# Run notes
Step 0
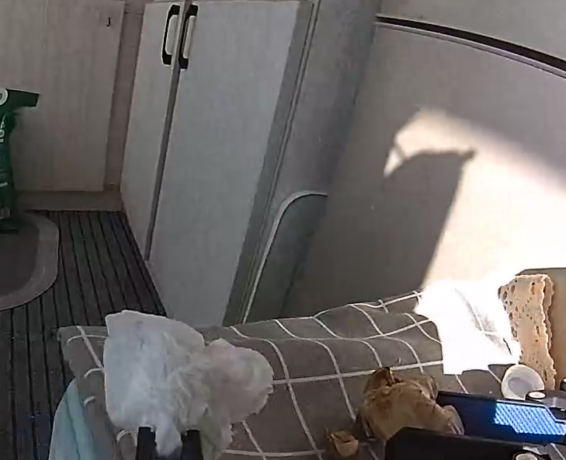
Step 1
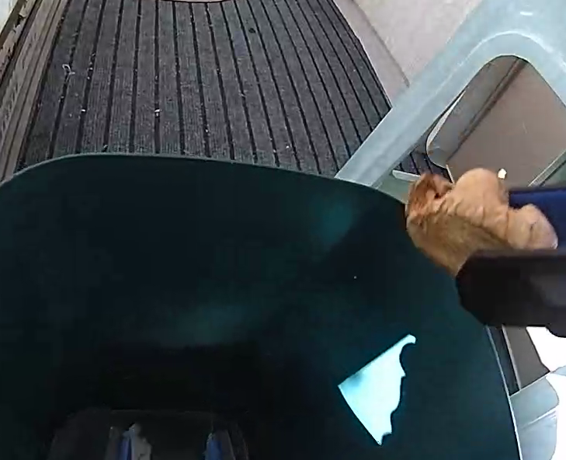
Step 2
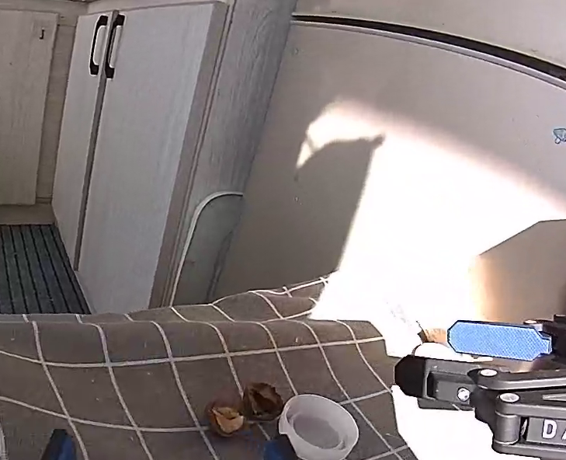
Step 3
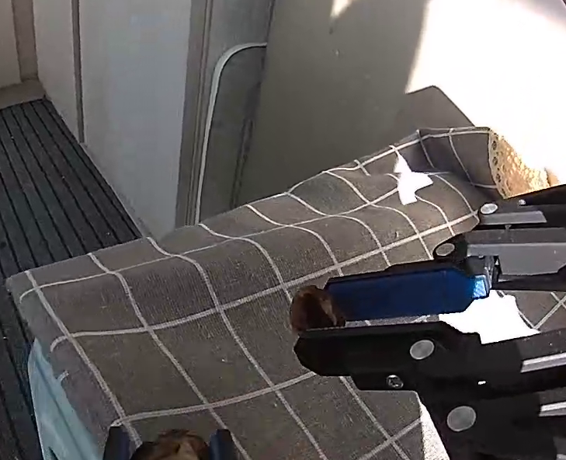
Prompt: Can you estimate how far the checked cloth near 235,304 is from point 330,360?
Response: 0.065m

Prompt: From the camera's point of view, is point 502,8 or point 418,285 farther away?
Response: Point 502,8

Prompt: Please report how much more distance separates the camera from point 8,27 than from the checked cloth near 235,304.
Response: 0.875m

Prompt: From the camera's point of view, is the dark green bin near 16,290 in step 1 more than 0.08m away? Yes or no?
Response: Yes

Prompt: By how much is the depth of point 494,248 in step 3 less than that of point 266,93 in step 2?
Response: 0.436m

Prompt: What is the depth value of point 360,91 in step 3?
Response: 0.427m

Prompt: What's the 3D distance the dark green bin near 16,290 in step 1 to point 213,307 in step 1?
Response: 0.126m

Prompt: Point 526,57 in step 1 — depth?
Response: 0.234m

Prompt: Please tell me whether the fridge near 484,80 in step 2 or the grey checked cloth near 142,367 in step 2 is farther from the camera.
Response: The fridge

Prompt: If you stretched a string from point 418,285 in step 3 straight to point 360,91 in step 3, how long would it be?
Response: 0.309m

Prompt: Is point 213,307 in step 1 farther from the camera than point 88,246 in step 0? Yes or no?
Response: No

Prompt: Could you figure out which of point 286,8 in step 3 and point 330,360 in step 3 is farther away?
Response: Point 286,8 in step 3

